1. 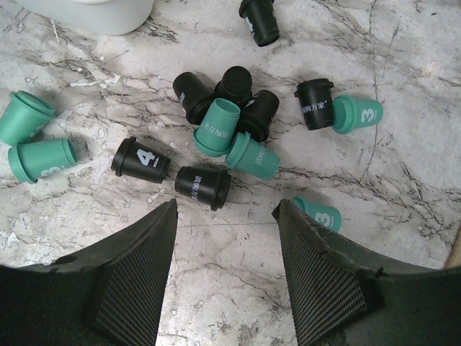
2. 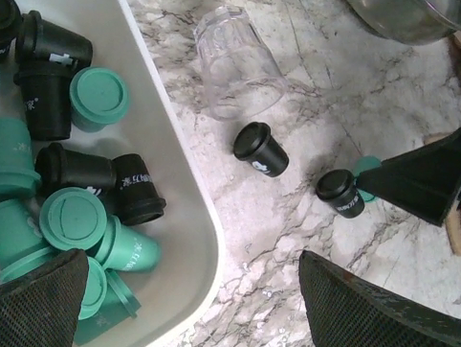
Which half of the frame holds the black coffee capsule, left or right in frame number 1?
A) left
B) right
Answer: A
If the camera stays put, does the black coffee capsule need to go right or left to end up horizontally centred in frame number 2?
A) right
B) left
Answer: B
